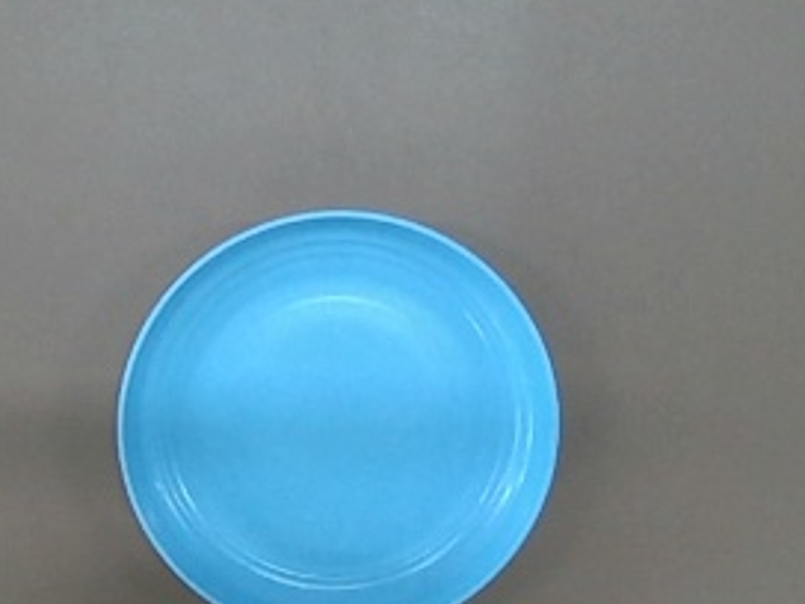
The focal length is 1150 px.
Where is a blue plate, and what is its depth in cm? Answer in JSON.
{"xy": [341, 401], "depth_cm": 52.8}
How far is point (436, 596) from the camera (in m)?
0.527
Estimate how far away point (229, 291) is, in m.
0.514
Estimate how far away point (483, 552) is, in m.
0.524
